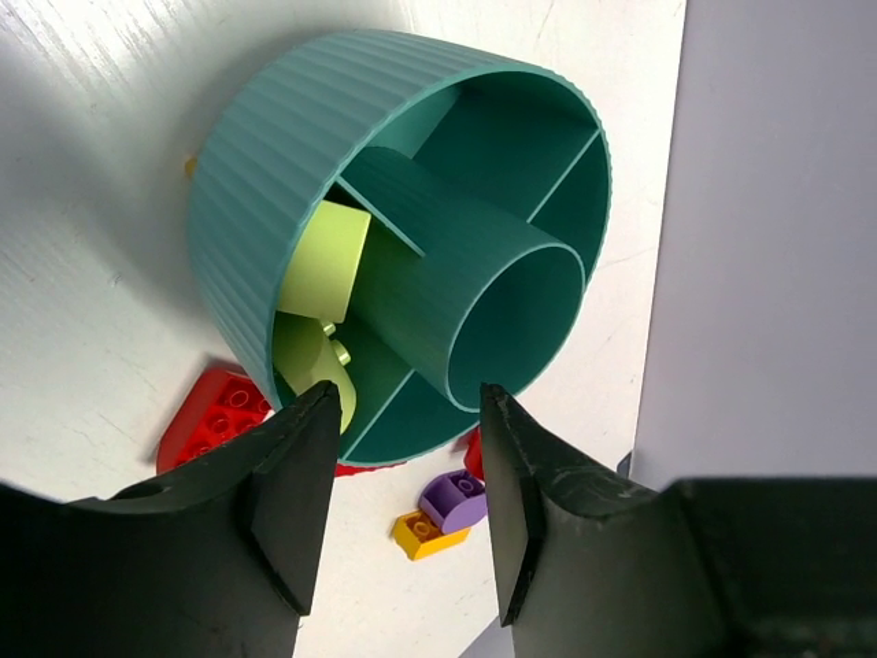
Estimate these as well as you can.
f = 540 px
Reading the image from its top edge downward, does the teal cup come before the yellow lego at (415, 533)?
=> yes
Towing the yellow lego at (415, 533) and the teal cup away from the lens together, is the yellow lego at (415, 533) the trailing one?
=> no
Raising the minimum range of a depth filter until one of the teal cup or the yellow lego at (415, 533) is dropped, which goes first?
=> the teal cup
